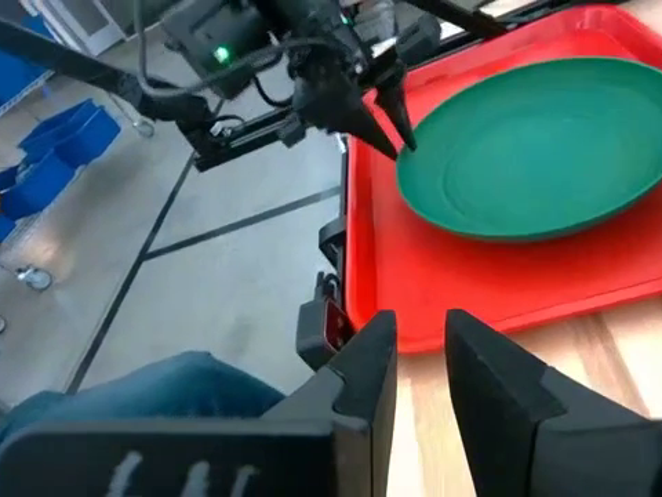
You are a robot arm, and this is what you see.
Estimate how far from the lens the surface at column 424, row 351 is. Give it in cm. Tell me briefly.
The distance between the lens and the surface at column 424, row 351 is 31.0 cm.
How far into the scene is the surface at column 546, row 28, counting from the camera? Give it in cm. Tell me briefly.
Looking through the camera, the surface at column 546, row 28 is about 54.9 cm away.
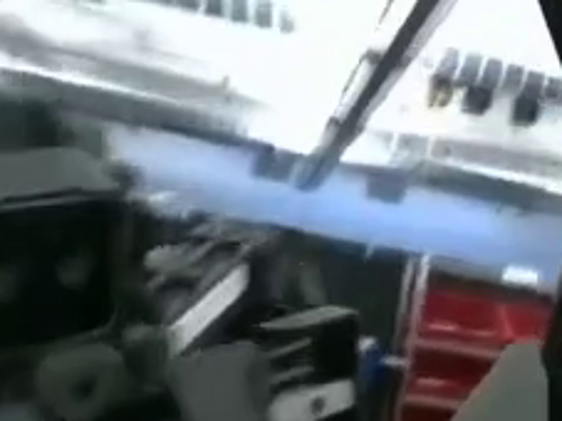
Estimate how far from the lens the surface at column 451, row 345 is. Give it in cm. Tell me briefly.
The distance between the lens and the surface at column 451, row 345 is 424.7 cm.
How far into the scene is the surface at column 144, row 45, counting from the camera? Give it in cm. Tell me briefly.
Looking through the camera, the surface at column 144, row 45 is about 467.7 cm away.
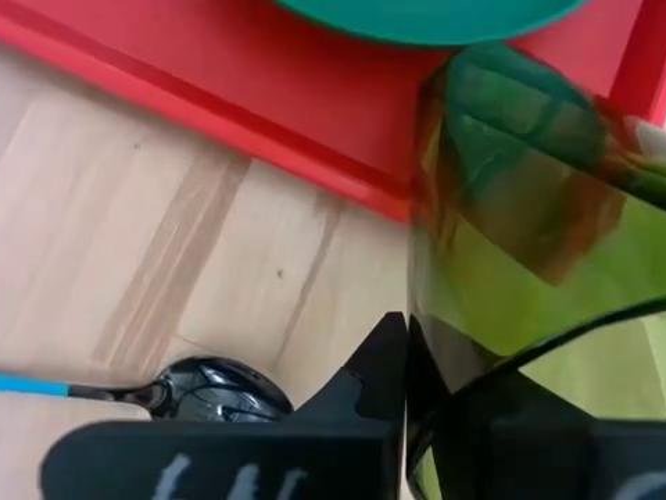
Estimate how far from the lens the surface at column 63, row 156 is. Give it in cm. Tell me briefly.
The distance between the lens and the surface at column 63, row 156 is 19.6 cm.
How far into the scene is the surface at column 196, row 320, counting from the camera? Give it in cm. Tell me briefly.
Looking through the camera, the surface at column 196, row 320 is about 19.7 cm away.
